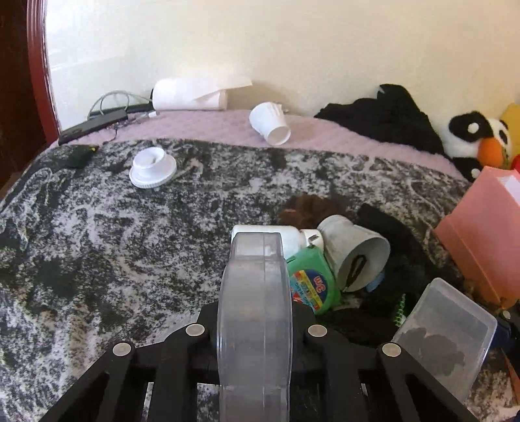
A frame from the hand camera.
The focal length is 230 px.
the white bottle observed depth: 7.5 inches
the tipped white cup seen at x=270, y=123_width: 2.1 inches
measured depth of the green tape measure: 6.6 inches
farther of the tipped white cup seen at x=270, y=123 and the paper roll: The paper roll
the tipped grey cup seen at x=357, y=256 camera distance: 7.2 inches
